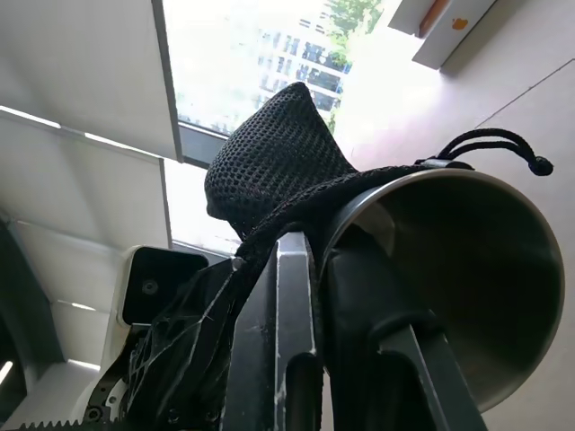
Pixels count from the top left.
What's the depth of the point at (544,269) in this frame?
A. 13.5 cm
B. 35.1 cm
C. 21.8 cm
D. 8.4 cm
D.
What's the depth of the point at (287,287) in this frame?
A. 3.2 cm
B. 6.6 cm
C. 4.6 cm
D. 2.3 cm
B.
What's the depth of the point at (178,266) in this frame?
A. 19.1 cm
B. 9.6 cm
A.
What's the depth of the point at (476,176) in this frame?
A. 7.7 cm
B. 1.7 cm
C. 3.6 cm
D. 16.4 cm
A.
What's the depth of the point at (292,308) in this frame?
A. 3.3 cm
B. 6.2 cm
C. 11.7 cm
B.
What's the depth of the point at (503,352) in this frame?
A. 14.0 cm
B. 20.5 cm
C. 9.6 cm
C.
